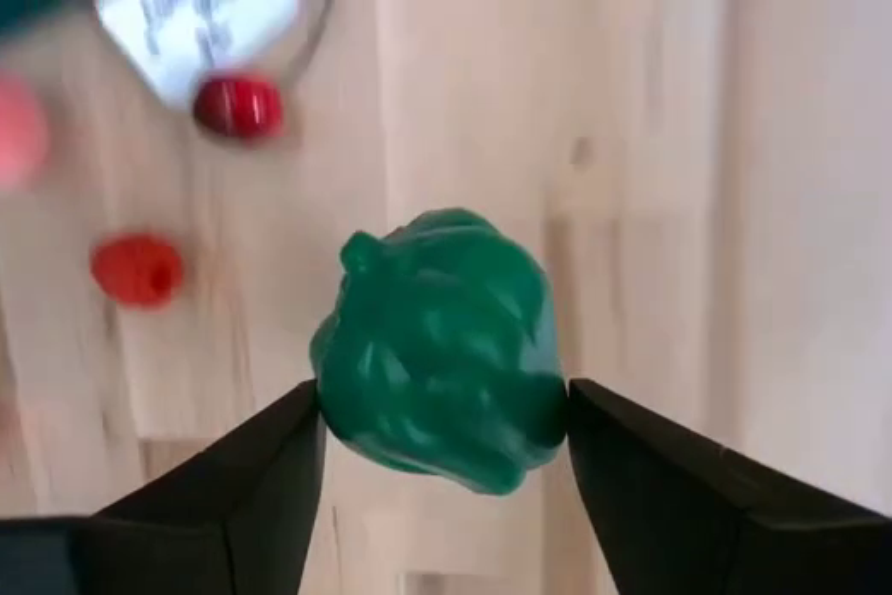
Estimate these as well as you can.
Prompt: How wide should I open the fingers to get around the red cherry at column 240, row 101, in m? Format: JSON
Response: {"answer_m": 0.016}

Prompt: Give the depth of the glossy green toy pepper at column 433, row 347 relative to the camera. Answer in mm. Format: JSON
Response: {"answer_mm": 88}

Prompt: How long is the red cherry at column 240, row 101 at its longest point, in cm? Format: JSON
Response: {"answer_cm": 2.3}

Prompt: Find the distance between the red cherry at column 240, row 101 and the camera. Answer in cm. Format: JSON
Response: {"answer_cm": 14.5}

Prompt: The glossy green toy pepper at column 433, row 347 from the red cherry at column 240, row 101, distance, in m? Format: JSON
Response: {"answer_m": 0.096}

